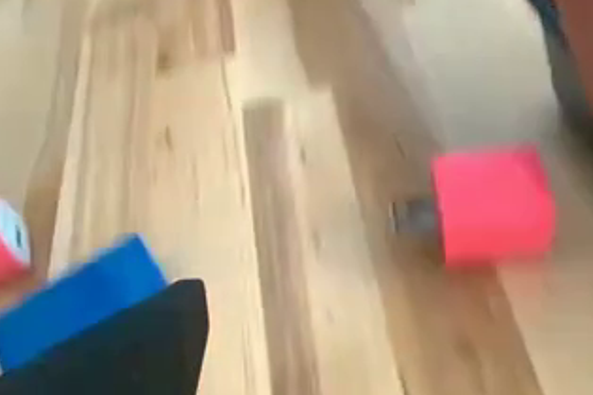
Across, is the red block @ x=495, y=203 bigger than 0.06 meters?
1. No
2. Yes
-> 1.
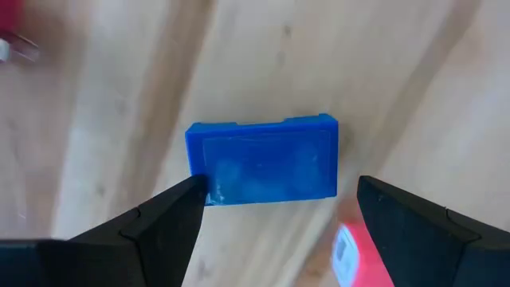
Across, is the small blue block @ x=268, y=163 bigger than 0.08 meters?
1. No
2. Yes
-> 1.
